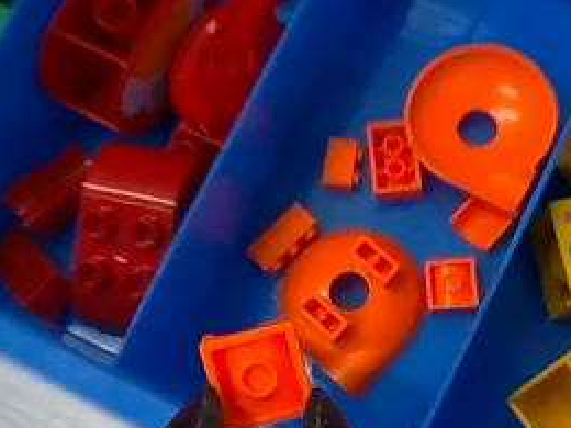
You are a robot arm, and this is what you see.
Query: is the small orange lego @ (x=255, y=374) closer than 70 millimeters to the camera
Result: No
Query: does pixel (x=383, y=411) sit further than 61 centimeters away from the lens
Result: No
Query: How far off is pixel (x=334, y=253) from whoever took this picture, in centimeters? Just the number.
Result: 28.2
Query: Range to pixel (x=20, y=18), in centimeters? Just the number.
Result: 27.6
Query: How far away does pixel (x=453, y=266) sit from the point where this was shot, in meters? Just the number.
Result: 0.278
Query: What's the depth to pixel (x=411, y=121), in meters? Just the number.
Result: 0.286
